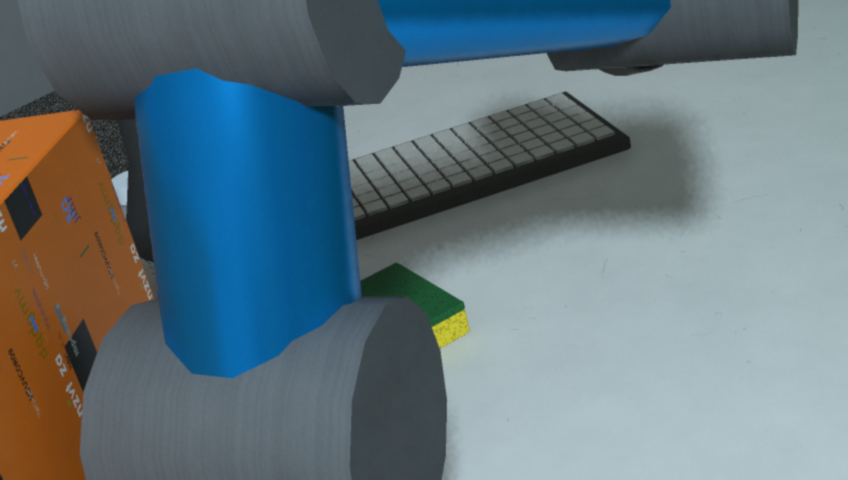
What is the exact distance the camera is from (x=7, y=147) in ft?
1.482

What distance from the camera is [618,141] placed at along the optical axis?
102.0 cm

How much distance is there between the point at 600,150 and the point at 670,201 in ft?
0.340

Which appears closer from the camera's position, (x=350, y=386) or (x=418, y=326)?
(x=350, y=386)

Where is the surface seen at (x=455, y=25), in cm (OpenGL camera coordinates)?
(1.1, 7.8, -43.3)

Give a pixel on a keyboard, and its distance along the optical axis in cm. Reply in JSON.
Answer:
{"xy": [477, 161], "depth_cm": 102.8}

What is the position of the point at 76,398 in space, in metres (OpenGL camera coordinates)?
(-0.129, -0.059, -0.442)

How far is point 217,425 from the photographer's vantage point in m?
0.398

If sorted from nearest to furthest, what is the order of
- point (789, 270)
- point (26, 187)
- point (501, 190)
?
1. point (26, 187)
2. point (789, 270)
3. point (501, 190)

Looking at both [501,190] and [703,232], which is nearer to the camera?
[703,232]

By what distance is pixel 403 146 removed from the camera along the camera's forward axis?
108.6cm

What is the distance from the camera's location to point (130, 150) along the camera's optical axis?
29.12 inches

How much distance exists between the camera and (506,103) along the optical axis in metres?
1.169

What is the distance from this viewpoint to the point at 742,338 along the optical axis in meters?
0.763

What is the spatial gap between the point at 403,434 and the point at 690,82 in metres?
0.780

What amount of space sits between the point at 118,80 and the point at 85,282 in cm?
9.7

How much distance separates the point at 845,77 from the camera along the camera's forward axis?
1070mm

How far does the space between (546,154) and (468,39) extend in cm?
57.6
